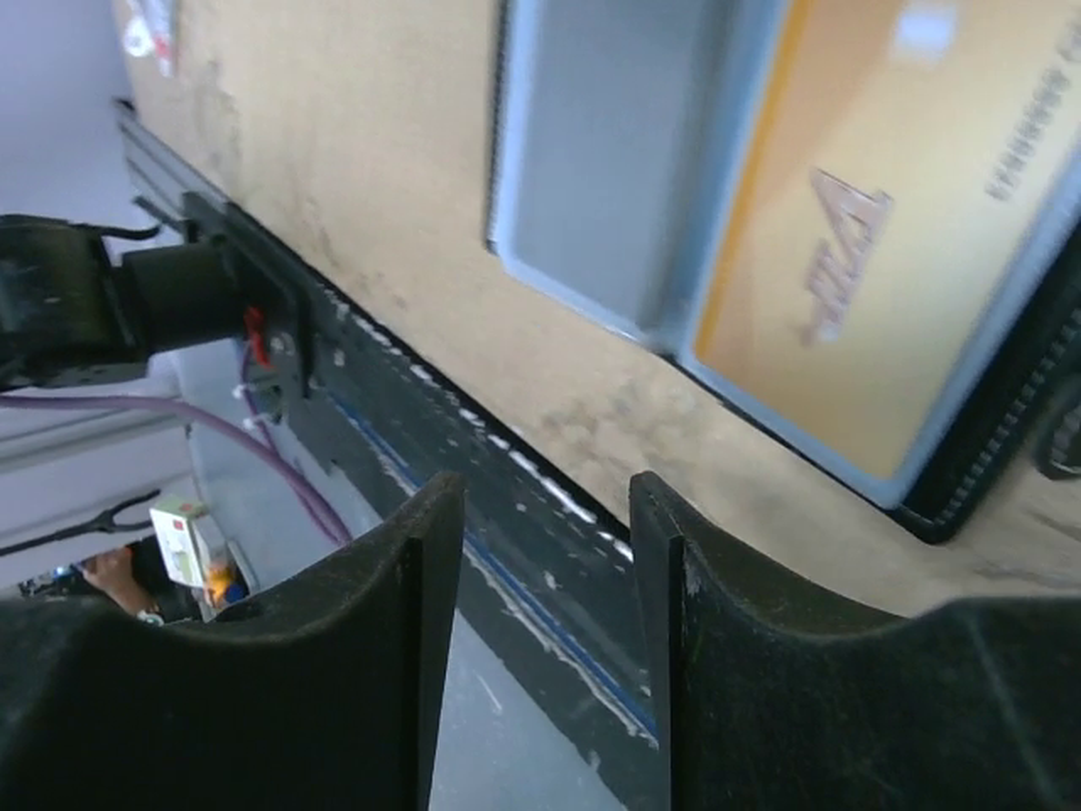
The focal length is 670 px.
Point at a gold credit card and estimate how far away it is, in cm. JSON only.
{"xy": [914, 147], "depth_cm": 10.7}
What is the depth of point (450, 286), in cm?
25.4
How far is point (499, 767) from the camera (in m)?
0.348
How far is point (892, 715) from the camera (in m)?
0.042
